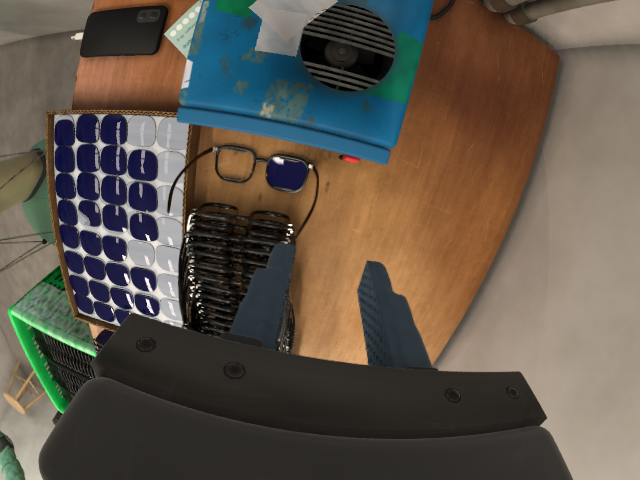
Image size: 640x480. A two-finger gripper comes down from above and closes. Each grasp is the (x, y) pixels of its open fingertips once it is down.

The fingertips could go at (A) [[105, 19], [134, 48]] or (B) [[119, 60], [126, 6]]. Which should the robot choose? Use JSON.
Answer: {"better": "B", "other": "too_narrow"}

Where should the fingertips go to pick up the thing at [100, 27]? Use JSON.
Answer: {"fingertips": [[110, 61], [122, 6]]}

